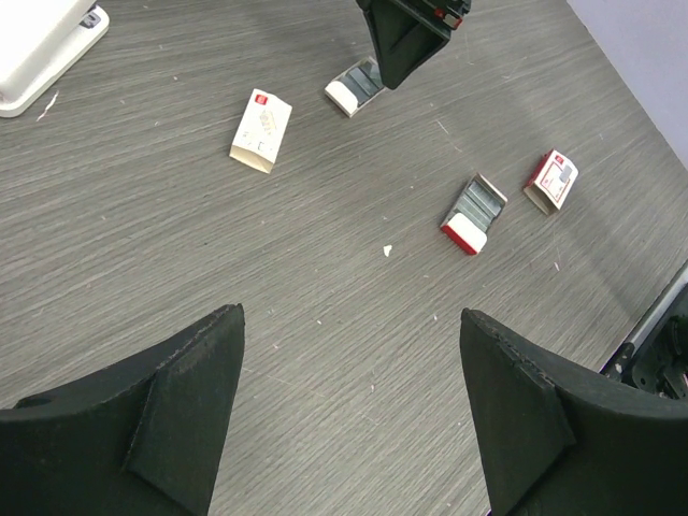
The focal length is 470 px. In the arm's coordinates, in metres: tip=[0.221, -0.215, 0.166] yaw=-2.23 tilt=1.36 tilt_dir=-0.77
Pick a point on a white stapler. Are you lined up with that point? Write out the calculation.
White stapler: at (31, 37)
Spot straight below the gripper: (242, 395)
Gap right in the picture: about -0.146 m
Gap up in the picture: about 0.173 m
Picture right, in the arm's axes = (cos(yaw), sin(yaw)) = (cos(-2.23), sin(-2.23)) = (-0.612, -0.790)
Picture up, in the arm's axes = (-sin(yaw), cos(yaw)) = (0.790, -0.612)
Move = gap right * picture right + gap up * picture up = -0.146 * (-0.612, -0.790) + 0.173 * (0.790, -0.612) = (0.226, 0.009) m
New position = tip + move = (0.221, -0.215) + (0.226, 0.009) = (0.447, -0.206) m
Length of the move = sqrt(0.226^2 + 0.009^2) = 0.226 m
Lined up (within 0.02 m)? 0.226 >= 0.02, so no
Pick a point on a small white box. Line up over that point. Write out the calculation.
Small white box: at (266, 118)
Spot straight below the gripper: (242, 395)
Gap right in the picture: about -0.010 m (as if seen from straight overhead; perspective puts the point's pixel right of the landing spot)
Gap up in the picture: about 0.186 m
Picture right, in the arm's axes = (cos(yaw), sin(yaw)) = (cos(-2.23), sin(-2.23)) = (-0.612, -0.790)
Picture up, in the arm's axes = (-sin(yaw), cos(yaw)) = (0.790, -0.612)
Move = gap right * picture right + gap up * picture up = -0.010 * (-0.612, -0.790) + 0.186 * (0.790, -0.612) = (0.153, -0.106) m
New position = tip + move = (0.221, -0.215) + (0.153, -0.106) = (0.374, -0.321) m
Length of the move = sqrt(0.153^2 + (-0.106)^2) = 0.186 m
Lined up to begin with (within 0.02 m)? 0.186 >= 0.02, so no
